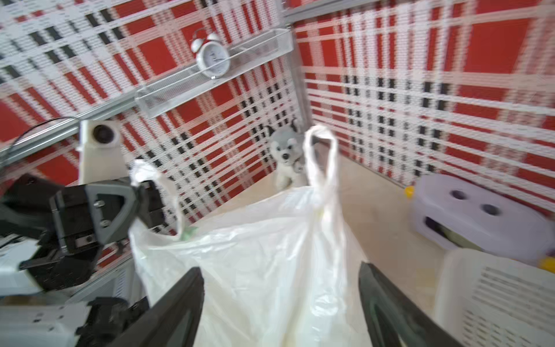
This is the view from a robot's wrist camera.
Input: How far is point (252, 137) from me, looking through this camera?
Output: About 76.9 cm from the camera.
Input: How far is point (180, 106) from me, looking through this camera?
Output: 60.5 cm.
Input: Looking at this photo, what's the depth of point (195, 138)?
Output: Point (195, 138) sits about 66.6 cm away.
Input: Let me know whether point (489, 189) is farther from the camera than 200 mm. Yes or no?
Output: yes
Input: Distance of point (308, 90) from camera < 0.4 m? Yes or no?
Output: no
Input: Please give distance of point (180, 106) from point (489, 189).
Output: Just about 81.7 cm.
